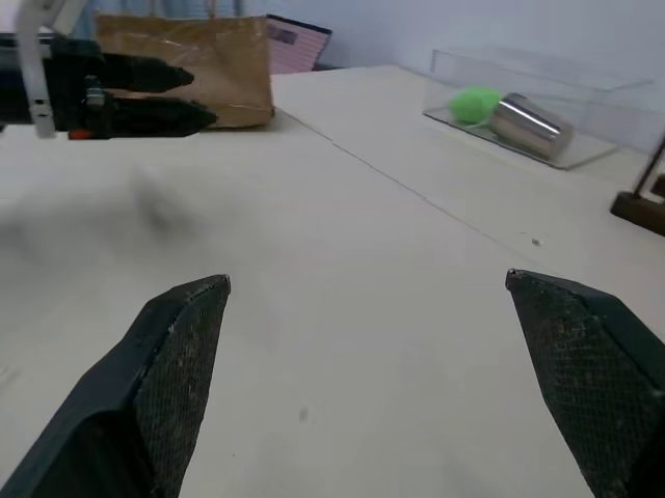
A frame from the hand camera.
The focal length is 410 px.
Q: which one is more distant the bag seen at (198, 53) or point (174, 432)
Tell me briefly.
A: The bag seen at (198, 53), by depth.
Q: farther from camera: point (239, 104) or point (135, 121)? Tell me briefly.
A: Point (239, 104), it's more distant.
Q: Estimate depth: point (559, 126). Tell me briefly.
A: It's roughly 49.2 centimetres from the lens.
Q: So how far is point (239, 104) from point (114, 128)? Tell me briefly.
A: About 25.7 centimetres apart.
Q: Which is closest to the camera between point (114, 128) and point (570, 168)? Tell me briefly.
A: Point (114, 128) is in front.
Q: Straight-line distance, point (135, 121) to the bag seen at (198, 53)? Tell me briefly.
A: 25.9 centimetres or so.
Q: How far away from the viewer does point (169, 411) sit? Tell me briefly.
A: About 6.7 centimetres.
